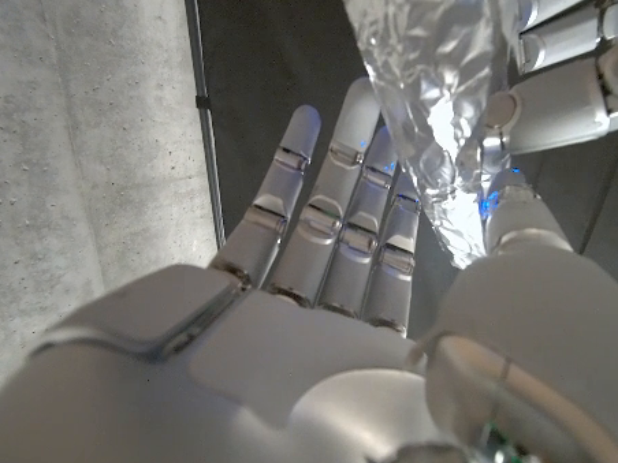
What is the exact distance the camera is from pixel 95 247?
71.6 cm

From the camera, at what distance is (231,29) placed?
2.058 ft

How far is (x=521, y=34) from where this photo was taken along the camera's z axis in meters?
0.130

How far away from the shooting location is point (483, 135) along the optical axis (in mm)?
95

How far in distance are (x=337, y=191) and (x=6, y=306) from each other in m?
0.726

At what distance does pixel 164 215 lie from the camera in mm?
840

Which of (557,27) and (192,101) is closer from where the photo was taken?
(557,27)

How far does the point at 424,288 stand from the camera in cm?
54.9

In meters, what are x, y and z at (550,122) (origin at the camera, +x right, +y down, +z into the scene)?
(0.077, -0.033, 0.086)

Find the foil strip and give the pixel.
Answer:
(434, 97)

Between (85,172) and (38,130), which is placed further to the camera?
(85,172)

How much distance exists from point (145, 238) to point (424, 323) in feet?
2.204

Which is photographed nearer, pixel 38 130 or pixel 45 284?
pixel 38 130

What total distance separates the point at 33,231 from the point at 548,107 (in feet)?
2.501

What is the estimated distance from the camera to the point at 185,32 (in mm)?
727

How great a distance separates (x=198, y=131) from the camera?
0.858 meters

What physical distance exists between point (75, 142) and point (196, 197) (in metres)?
0.298

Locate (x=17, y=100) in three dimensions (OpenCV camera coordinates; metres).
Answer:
(-0.433, -0.183, 0.560)
